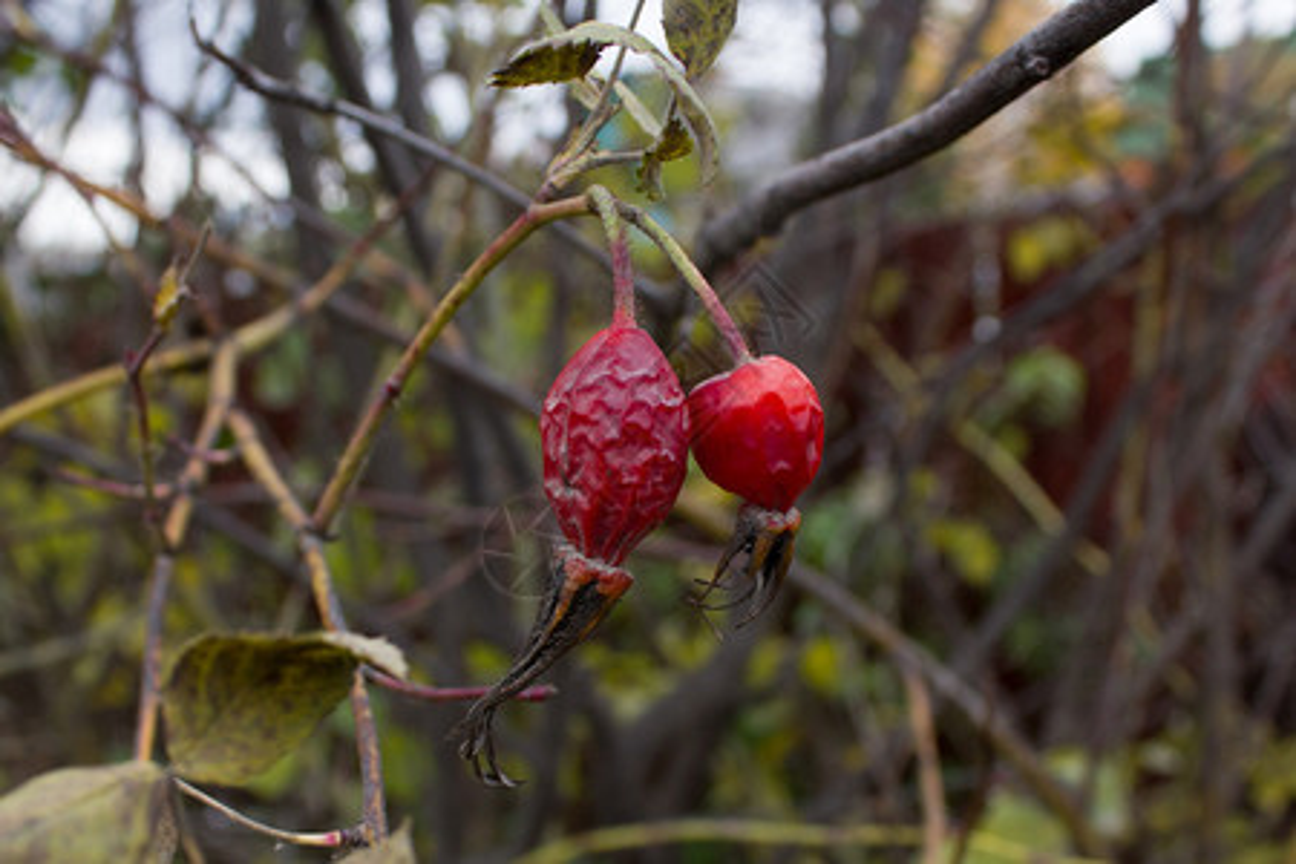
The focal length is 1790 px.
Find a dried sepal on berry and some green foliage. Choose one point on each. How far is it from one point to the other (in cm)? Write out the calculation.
Dried sepal on berry: pixel (542, 649), depth: about 16.1 cm
Green foliage: pixel (257, 698), depth: about 17.0 cm
Gap in the image plane: about 2.8 cm
Depth gap = 17.0 - 16.1 = 0.9 cm
Straight-line distance = sqrt(gap in the image plane^2 + depth gap^2) = sqrt(2.8^2 + 0.9^2) = 2.9 cm
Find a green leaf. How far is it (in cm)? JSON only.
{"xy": [660, 64], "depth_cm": 14.8}
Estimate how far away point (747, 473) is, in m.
0.165
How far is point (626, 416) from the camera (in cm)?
16.0
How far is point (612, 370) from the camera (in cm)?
16.2
